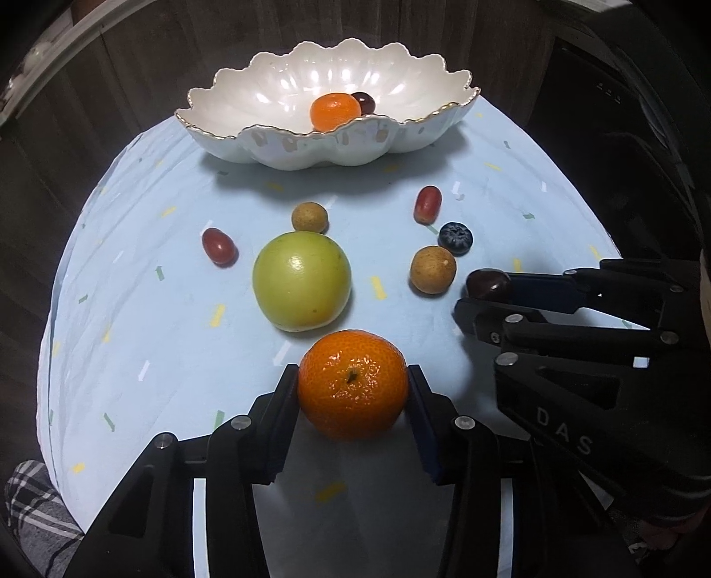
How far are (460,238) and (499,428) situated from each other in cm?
11.3

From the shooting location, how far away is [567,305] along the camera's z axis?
10.4 centimetres

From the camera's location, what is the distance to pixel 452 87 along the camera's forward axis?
203mm

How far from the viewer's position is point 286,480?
0.356 feet

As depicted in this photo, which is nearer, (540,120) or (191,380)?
(191,380)

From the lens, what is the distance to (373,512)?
0.101 meters

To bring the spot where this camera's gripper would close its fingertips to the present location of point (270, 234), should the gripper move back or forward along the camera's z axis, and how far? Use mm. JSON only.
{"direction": "forward", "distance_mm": 46}

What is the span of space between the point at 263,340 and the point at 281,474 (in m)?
0.071

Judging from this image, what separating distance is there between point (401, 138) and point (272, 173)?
0.367 ft

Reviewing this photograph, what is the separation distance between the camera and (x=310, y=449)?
11.6cm

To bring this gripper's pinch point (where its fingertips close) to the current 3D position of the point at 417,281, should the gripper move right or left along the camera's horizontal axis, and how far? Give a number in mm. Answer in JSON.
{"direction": "right", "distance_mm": 35}

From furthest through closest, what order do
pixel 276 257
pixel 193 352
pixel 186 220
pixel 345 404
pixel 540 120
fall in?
pixel 540 120 → pixel 186 220 → pixel 193 352 → pixel 276 257 → pixel 345 404

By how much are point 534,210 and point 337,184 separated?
0.163 meters

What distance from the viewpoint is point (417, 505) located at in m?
0.101

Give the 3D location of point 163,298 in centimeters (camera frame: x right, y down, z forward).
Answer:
(-12.9, -0.3, 15.5)

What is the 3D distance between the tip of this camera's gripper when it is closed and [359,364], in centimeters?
3.5

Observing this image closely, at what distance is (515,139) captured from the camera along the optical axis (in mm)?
226

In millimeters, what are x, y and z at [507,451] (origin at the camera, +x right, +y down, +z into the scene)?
(45, 43, 60)

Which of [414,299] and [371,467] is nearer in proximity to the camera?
[371,467]

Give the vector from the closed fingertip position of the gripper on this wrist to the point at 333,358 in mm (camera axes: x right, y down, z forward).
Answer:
(-6, -14, -31)

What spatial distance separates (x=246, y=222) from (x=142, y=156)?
0.848 feet

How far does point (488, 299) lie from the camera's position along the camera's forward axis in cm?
12.8

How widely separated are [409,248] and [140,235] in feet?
0.733

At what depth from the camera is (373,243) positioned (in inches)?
6.71

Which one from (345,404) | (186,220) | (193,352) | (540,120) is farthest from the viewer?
(540,120)

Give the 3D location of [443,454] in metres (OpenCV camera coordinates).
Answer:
(0.025, 0.041, 0.063)
